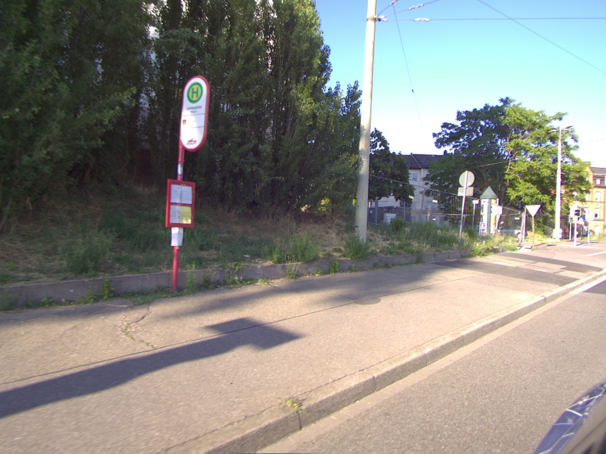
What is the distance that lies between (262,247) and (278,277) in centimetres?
134

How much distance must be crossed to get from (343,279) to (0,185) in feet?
21.3

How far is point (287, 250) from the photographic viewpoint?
28.3ft

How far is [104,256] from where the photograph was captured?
225 inches

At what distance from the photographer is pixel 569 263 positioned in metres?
13.9

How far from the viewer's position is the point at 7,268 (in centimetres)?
527

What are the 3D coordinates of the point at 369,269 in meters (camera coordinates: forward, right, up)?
(9.64, 1.67, -1.04)

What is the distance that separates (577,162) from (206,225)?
184 ft

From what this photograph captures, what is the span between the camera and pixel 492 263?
1229 centimetres

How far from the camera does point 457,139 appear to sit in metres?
60.1

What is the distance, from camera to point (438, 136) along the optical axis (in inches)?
2356

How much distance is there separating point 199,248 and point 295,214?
189 inches

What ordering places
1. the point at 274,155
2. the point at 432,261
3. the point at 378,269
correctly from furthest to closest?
the point at 432,261 > the point at 274,155 > the point at 378,269

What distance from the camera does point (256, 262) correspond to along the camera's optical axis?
7664 millimetres

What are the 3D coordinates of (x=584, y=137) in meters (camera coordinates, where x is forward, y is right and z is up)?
(51.08, 36.12, 11.15)

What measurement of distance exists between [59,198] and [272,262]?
4704mm

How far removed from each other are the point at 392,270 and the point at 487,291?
7.75 feet

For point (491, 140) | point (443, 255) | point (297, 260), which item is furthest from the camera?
point (491, 140)

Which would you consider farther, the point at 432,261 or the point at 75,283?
the point at 432,261

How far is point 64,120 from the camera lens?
631cm

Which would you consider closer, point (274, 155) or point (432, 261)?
point (274, 155)

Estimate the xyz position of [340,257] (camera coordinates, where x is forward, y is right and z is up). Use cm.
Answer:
(935, 91, -71)

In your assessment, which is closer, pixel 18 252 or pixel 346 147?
pixel 18 252
